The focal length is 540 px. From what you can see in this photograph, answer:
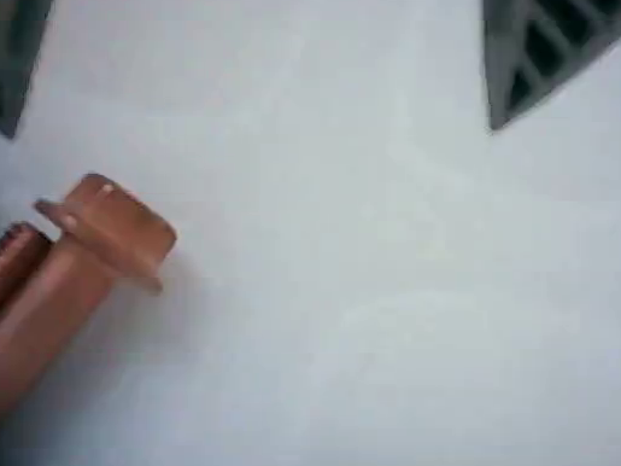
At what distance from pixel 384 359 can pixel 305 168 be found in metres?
0.079

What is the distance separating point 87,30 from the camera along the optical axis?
0.523 feet

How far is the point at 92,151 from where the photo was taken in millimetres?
173

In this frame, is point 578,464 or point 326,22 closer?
point 326,22

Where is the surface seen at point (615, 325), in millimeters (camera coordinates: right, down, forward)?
(111, 33, 201)

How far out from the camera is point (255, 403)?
211mm

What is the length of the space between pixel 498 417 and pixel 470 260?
2.74 inches

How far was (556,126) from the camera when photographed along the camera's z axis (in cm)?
17.3

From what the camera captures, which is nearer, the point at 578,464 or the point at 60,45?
the point at 60,45

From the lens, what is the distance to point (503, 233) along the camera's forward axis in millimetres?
186

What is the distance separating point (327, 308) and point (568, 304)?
0.086 m

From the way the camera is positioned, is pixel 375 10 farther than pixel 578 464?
No

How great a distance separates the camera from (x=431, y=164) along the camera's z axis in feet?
0.580

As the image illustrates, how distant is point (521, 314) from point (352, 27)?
0.381 ft

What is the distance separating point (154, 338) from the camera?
20.0 centimetres

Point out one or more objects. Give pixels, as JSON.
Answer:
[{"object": "copper-coloured flanged metal bolt", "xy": [48, 307]}]

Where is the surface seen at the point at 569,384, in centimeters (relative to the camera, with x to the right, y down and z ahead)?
(9.8, 5.8, 21.0)

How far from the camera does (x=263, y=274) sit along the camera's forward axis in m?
0.191
